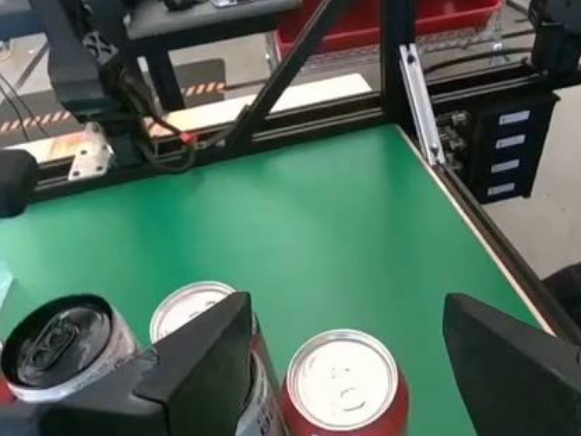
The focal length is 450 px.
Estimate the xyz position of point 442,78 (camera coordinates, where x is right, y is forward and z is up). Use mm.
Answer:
(220, 652, 201)

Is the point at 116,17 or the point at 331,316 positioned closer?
the point at 331,316

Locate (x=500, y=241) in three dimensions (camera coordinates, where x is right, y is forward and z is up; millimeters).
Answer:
(205, 431, -23)

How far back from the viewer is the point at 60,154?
26.77 inches

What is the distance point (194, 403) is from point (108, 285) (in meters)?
0.434

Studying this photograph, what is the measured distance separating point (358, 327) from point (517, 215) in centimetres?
150.3

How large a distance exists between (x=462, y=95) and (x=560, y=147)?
163.7cm

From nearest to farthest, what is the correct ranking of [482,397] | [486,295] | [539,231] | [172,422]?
1. [172,422]
2. [482,397]
3. [486,295]
4. [539,231]

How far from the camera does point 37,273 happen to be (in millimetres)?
495

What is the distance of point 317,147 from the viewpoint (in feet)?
1.971

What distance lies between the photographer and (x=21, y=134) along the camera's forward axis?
2600 millimetres

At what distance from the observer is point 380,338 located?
37.0cm

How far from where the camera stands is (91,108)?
1.747 ft

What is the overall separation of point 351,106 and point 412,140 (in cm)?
10.8

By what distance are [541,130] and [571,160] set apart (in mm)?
1464

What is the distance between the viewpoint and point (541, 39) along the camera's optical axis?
2.063 ft

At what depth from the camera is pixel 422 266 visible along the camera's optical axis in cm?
42.1

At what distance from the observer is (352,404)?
0.672 ft

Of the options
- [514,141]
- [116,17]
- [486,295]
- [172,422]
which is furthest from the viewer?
[116,17]

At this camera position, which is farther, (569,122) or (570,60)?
(569,122)

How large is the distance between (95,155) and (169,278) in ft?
0.864

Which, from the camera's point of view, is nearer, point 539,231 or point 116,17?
point 116,17

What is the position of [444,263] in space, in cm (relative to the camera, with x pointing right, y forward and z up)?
(14.6, 42.0, -4.3)
